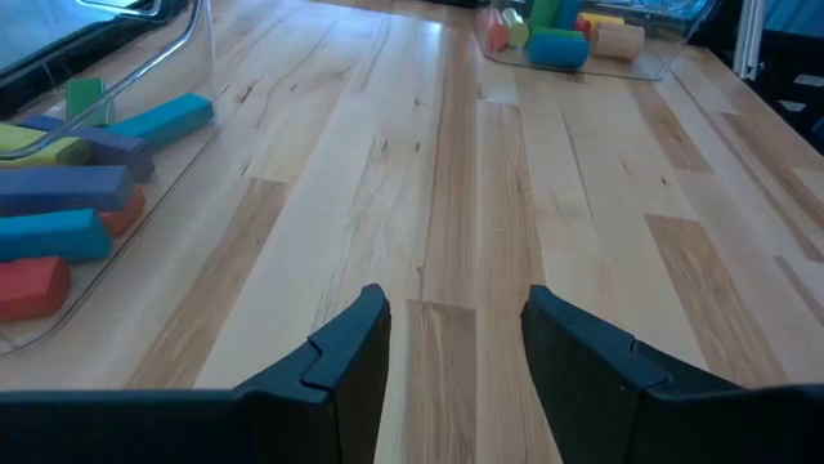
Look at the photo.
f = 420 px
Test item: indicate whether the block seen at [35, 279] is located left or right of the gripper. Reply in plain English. Left, no doubt.
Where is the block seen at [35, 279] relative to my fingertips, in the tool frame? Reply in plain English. Move the gripper 0.192 m left, 0.031 m down and 0.081 m forward.
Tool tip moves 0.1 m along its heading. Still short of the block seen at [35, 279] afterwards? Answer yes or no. no
